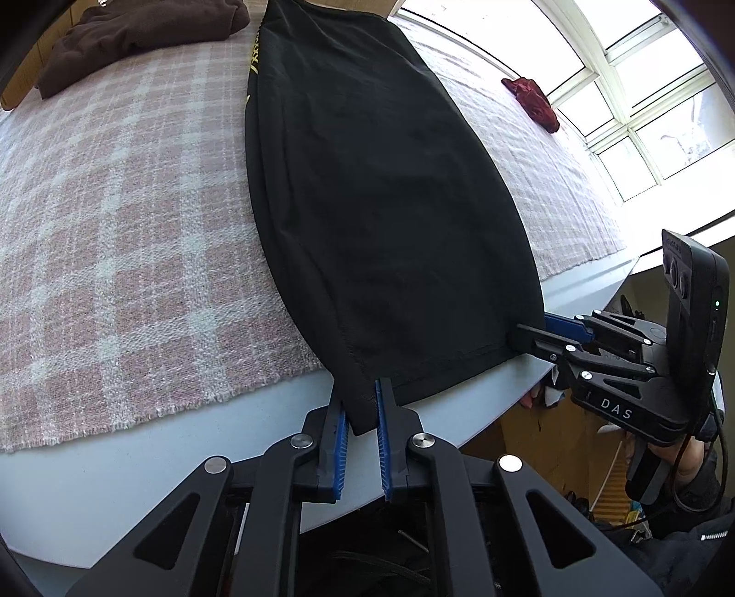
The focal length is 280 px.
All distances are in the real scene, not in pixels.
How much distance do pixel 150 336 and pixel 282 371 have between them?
60 millimetres

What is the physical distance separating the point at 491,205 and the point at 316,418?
0.193 metres

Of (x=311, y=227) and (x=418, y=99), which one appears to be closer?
(x=311, y=227)

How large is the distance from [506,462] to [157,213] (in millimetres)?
166

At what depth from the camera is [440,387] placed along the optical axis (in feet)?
0.481

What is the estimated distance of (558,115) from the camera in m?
0.729

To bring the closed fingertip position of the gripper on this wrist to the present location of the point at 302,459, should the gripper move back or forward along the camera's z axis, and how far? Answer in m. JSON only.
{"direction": "back", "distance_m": 0.062}

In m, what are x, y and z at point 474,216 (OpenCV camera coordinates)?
(0.082, -0.068, 0.185)

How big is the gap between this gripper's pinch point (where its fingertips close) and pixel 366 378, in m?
0.007

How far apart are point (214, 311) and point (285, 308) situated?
3.1 cm

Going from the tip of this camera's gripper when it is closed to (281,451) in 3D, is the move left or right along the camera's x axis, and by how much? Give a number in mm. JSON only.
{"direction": "left", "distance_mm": 21}

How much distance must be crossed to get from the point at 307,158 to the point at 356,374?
0.116m

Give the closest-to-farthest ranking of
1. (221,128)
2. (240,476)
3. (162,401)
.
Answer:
(240,476) → (162,401) → (221,128)

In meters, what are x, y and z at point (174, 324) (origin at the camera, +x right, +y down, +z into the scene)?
(-0.077, 0.006, 0.099)

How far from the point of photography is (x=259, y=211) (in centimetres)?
12.3

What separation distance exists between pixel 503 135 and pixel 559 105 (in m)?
0.898

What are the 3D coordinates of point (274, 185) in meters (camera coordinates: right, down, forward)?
(-0.042, -0.062, 0.125)

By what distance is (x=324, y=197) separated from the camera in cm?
13.8

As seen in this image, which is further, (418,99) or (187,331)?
(418,99)

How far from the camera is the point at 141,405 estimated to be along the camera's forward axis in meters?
0.085

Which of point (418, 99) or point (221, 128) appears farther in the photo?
point (418, 99)

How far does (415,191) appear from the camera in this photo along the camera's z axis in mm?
167

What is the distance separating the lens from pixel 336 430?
0.083 metres

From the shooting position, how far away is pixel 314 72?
0.512 feet

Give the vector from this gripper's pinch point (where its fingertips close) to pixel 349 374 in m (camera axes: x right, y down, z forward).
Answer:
(-0.005, -0.008, -0.013)

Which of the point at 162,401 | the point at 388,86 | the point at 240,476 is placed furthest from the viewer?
the point at 388,86

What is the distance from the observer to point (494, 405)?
0.164 m
